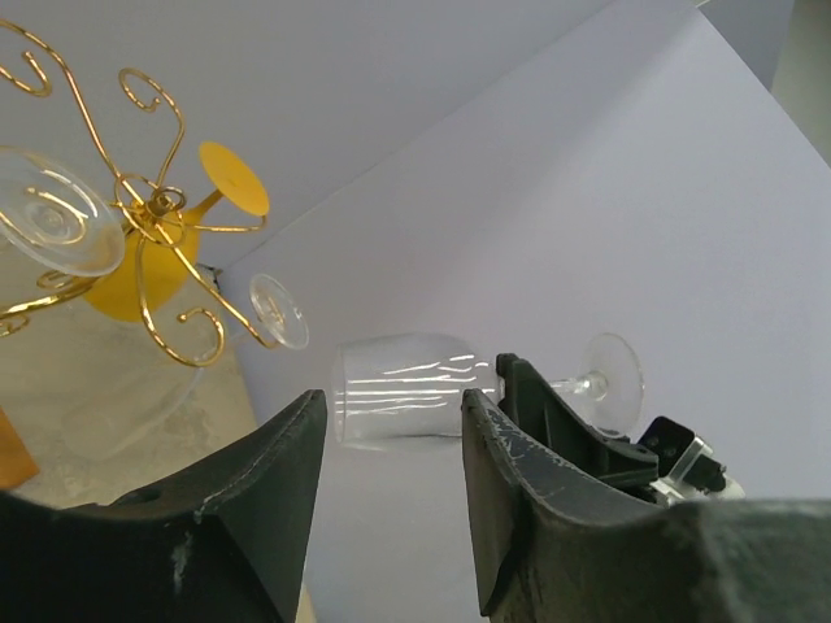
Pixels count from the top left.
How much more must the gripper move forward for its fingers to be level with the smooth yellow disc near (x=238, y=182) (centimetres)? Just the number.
29.8
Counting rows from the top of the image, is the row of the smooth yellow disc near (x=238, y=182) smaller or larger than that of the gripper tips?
smaller
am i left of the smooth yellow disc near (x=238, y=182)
no
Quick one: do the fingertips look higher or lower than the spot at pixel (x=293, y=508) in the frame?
higher
